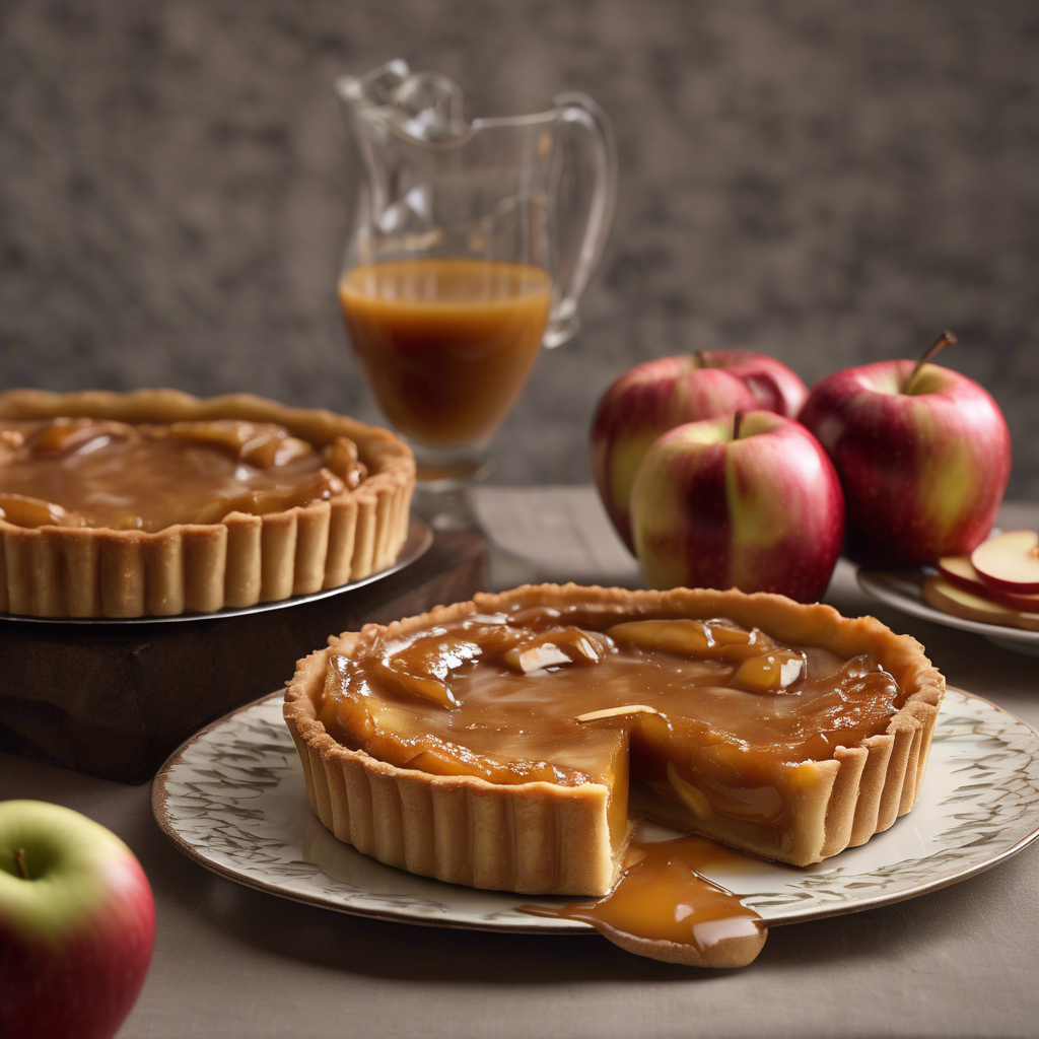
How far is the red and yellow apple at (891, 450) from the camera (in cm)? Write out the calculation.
Opposite edges: (798, 418), (1005, 419)
Real span ≈ 7.3 cm
Apparent span = √((1005 - 798)² + (419 - 418)²) = 207 px
Focal length ≈ 4090 px
Depth = focal length × real span / apparent span = 4090 × 7.3 / 207 = 144.2 cm
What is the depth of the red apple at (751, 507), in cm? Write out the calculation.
Opposite edges: (630, 506), (845, 507)
Real span ≈ 7.5 cm
Apparent span = √((845 - 630)² + (507 - 506)²) = 215 px
Depth = focal length × real span / apparent span = 4090 × 7.5 / 215 = 142.7 cm
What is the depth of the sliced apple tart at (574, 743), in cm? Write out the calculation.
Opposite edges: (284, 714), (934, 734)
Real span ≈ 20.5 cm
Apparent span = √((934 - 284)² + (734 - 714)²) = 650 px
Depth = focal length × real span / apparent span = 4090 × 20.5 / 650 = 129.0 cm
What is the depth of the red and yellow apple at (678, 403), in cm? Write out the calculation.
Opposite edges: (606, 511), (785, 364)
Real span ≈ 8.5 cm
Apparent span = √((785 - 606)² + (511 - 364)²) = 232 px
Depth = focal length × real span / apparent span = 4090 × 8.5 / 232 = 149.8 cm
